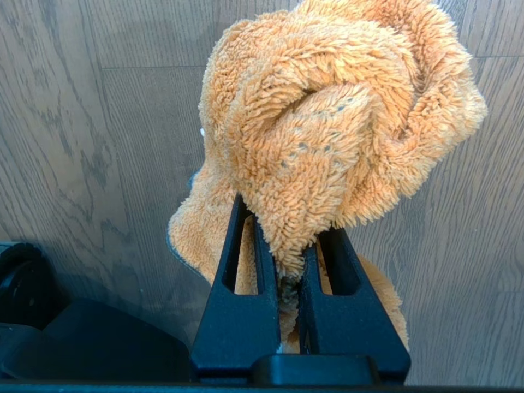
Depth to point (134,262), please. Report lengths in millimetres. About 490 mm
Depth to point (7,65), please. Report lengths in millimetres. About 376 mm
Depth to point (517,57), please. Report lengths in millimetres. About 382 mm
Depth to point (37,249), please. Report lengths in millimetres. About 463 mm
